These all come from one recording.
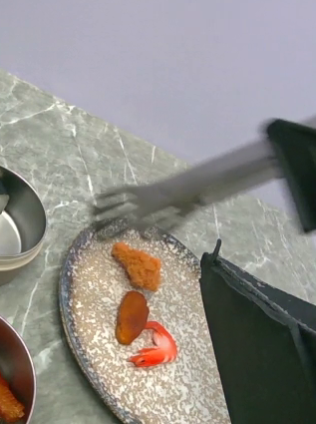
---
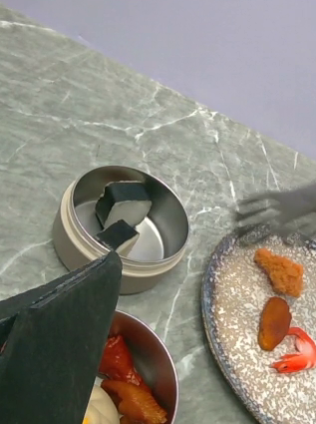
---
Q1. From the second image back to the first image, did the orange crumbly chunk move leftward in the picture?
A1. Yes.

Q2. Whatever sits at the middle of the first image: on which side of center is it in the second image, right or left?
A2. Right.

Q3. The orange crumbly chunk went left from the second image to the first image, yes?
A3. Yes.

